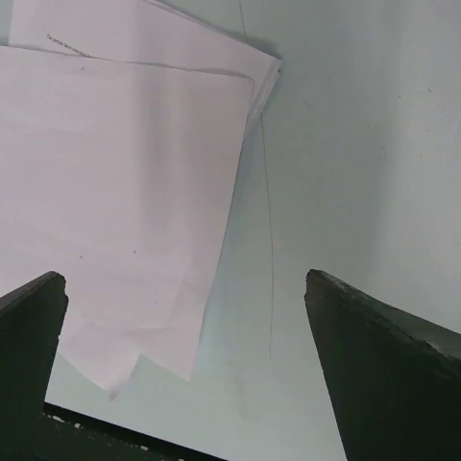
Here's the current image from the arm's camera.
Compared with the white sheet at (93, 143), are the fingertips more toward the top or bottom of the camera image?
The fingertips are closer to the bottom edge than the white sheet at (93, 143).
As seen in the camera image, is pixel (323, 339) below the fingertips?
Yes.
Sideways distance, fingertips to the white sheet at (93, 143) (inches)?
Roughly 2.7 in left for the white sheet at (93, 143).
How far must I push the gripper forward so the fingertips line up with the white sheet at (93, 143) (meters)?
Around 0.167 m forward.
